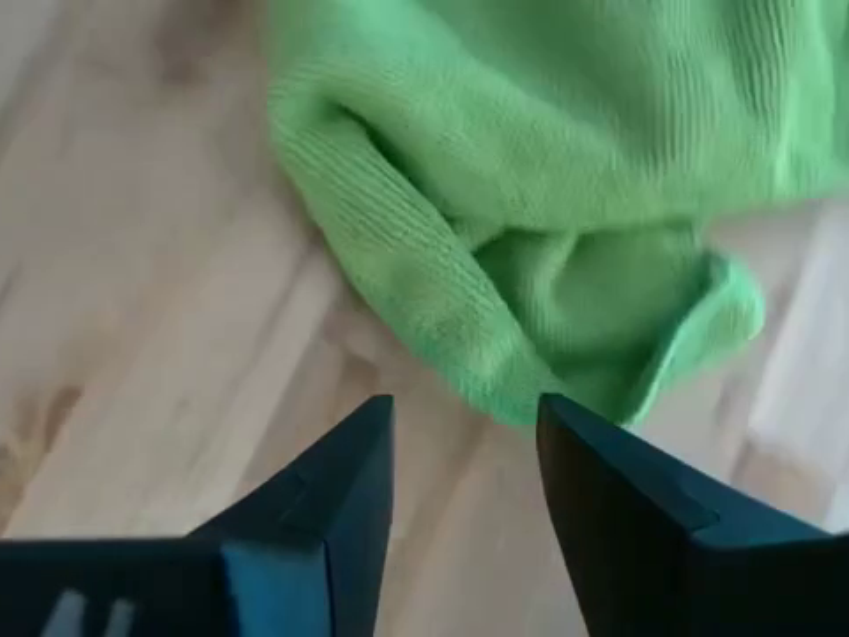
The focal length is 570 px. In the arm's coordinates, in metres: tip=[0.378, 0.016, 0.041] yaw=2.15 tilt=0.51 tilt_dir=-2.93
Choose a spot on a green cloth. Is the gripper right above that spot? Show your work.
Green cloth: at (520, 138)
Going straight down, the gripper lands at: (414, 407)
Gap right in the image ≈ 0.022 m
Gap up in the image ≈ 0.068 m
Image right, in the arm's axes = (cos(yaw), sin(yaw)) = (cos(2.15), sin(2.15)) = (-0.547, 0.837)
Image up, in the arm's axes = (-sin(yaw), cos(yaw)) = (-0.837, -0.547)
Move = gap right · image right + gap up · image up = 0.022 · (-0.547, 0.837) + 0.068 · (-0.837, -0.547) = (-0.069, -0.019) m
Goal = tip + move = (0.378, 0.016) + (-0.069, -0.019) = (0.309, -0.003) m
Length of the move = √((-0.069)² + (-0.019)²) = 0.072 m
Lined up (within 0.02 m)? 0.072 ≥ 0.02, so no
